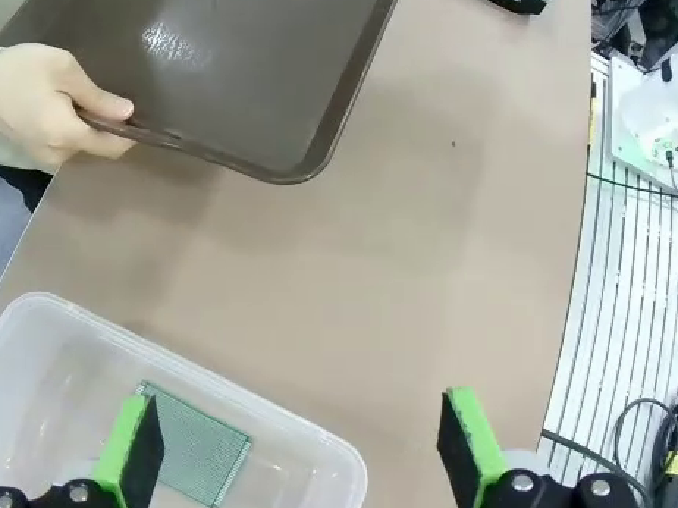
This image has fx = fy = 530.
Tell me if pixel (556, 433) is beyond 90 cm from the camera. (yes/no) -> no
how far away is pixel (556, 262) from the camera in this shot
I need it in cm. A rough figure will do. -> approx. 60 cm
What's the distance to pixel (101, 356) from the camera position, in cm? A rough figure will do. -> approx. 47 cm
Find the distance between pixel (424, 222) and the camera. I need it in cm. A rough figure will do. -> approx. 58 cm
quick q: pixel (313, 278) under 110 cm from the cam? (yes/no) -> yes
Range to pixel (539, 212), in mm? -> approx. 618 mm
